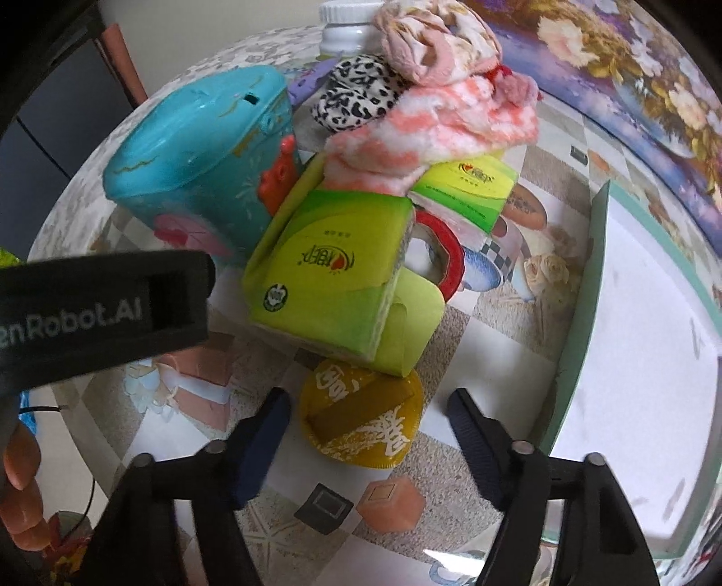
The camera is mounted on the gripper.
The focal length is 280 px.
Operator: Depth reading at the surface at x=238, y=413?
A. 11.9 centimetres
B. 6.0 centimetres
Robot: A.
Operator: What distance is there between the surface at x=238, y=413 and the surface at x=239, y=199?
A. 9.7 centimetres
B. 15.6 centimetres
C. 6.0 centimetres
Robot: A.
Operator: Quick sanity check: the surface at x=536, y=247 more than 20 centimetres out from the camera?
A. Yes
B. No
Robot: B.
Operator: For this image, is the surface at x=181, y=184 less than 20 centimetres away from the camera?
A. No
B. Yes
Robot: B.
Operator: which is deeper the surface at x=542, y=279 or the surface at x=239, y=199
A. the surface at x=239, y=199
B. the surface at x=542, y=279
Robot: B.
